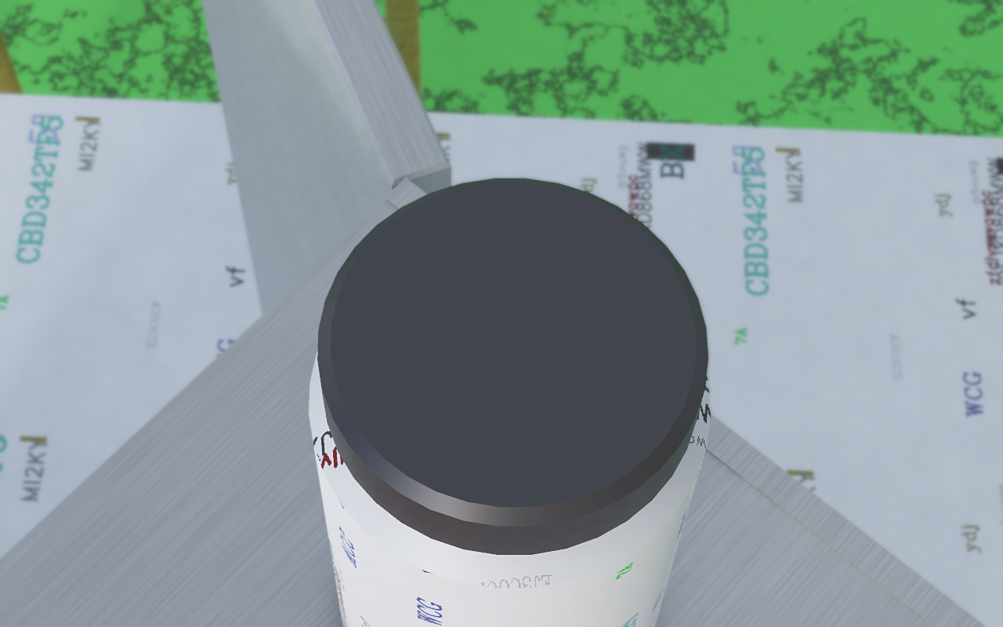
Looking at this photo, what's the depth of the jar at (508, 412)?
~0.266 metres.

Looking at this photo, what's the depth of the spot at (475, 262)?
~0.277 metres.

Looking at this photo, what's the depth of the spot at (931, 569)?
~1.020 metres.

Looking at this photo, what's the depth of the spot at (762, 46)?
~2.022 metres.

Looking at this photo, what's the depth of the spot at (171, 356)?
~1.070 metres.

Looking at this photo, what's the depth of the spot at (212, 96)?
~1.977 metres.

distance camera the spot at (381, 306)
~0.273 metres.

